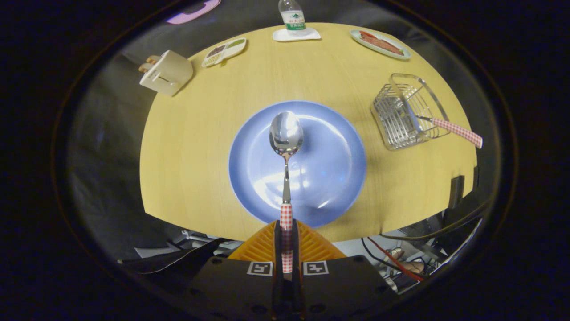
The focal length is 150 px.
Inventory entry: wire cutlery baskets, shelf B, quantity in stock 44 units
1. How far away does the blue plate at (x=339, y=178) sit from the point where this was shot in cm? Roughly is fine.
21 cm.
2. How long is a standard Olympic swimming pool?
A standard Olympic swimming pool is 50 metres long.
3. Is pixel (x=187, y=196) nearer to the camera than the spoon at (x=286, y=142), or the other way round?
The spoon at (x=286, y=142).
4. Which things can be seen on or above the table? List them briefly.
Spoon, plate, wire basket, bottle, beige container, small dishes.
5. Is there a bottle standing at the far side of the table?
Yes, a bottle stands at the far side of the table.
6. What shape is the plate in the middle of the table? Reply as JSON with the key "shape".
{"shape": "round"}
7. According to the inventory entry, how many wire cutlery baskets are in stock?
There are 44 units in stock.
